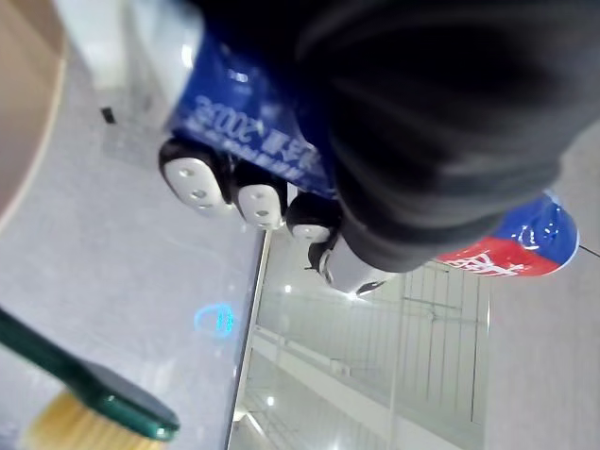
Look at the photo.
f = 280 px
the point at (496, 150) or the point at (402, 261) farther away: The point at (402, 261).
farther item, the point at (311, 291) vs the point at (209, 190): The point at (311, 291).
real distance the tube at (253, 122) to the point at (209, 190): 29 mm.
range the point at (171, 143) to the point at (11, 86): 81 mm.
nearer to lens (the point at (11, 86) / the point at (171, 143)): The point at (171, 143).
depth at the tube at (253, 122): 83 mm.
